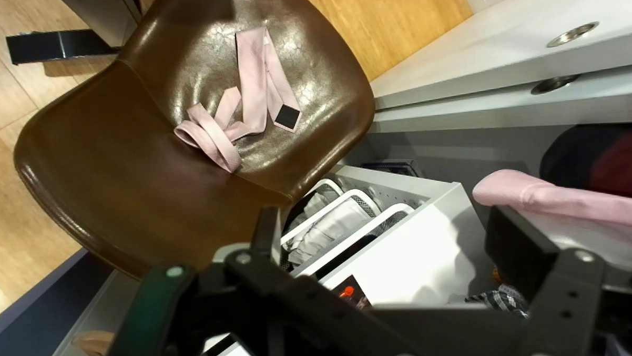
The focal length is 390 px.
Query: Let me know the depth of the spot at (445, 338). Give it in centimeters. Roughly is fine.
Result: 9 centimeters from the camera.
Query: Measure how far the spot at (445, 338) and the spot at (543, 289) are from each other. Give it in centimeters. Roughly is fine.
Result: Around 3 centimeters, point to point.
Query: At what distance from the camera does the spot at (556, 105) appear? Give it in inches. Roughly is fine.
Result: The camera is 19 inches from the spot at (556, 105).
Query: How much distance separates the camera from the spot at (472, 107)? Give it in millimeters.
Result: About 638 millimeters from the camera.
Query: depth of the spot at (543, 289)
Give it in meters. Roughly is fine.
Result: The camera is 0.10 meters from the spot at (543, 289).
